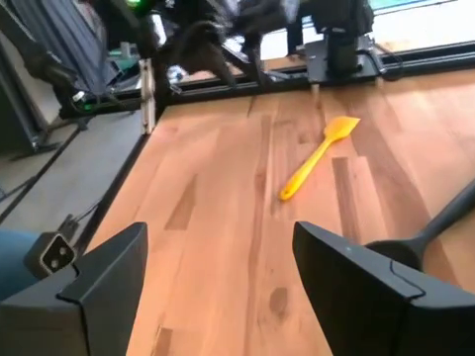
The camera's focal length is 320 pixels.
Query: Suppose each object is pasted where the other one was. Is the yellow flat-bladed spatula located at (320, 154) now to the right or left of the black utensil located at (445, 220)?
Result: right
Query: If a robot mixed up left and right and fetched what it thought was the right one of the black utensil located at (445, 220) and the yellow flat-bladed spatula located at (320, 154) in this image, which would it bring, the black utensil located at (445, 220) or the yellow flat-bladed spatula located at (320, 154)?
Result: the yellow flat-bladed spatula
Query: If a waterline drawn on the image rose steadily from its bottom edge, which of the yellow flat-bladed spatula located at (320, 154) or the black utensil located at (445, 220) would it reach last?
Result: the yellow flat-bladed spatula
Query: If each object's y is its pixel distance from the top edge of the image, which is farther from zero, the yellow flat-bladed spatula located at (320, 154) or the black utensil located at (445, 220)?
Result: the black utensil
